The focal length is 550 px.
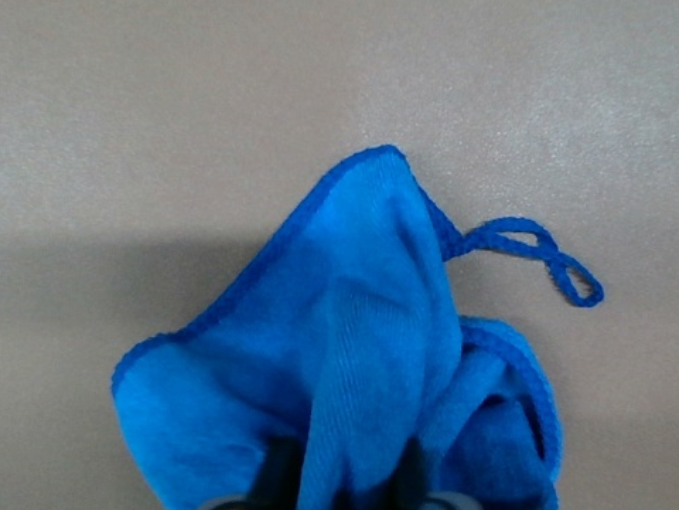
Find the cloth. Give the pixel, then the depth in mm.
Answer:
[352,312], 133 mm

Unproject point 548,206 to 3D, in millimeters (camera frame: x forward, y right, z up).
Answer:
(170, 66, 16)

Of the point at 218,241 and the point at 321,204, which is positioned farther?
the point at 218,241

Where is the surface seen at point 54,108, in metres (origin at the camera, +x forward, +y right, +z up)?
(0.182, -0.090, 0.046)

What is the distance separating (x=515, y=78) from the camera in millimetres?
167

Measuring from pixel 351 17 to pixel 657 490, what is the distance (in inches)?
7.26

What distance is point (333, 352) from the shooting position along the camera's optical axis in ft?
0.422

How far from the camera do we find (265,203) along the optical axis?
17.8 cm

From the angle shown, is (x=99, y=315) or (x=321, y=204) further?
(x=99, y=315)

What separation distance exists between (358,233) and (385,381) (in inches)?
1.71

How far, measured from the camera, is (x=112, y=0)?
17.7 centimetres

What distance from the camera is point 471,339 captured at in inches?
5.90

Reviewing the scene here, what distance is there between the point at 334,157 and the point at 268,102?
0.088ft

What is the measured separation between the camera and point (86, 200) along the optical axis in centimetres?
18.3

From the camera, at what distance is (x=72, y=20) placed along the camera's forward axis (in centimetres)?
17.9

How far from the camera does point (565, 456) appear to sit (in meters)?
0.176

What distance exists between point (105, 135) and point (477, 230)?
122 mm

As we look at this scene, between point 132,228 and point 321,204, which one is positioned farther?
point 132,228
